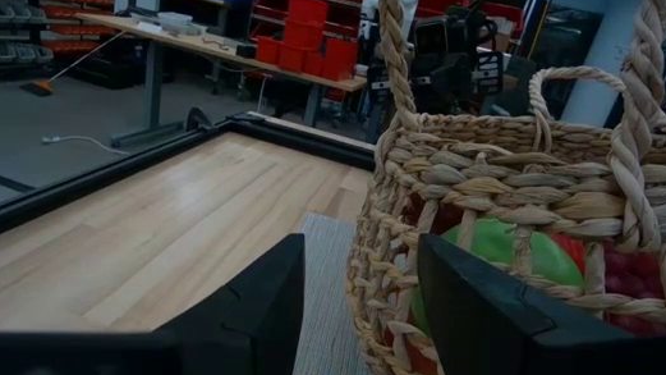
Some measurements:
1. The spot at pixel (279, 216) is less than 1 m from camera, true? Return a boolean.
true
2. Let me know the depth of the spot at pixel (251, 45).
240.2 cm
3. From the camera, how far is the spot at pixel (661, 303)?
14.4 cm
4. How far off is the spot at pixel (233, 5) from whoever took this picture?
394.6 cm
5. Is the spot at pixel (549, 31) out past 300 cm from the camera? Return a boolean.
true
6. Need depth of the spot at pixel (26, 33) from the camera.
368.2 cm
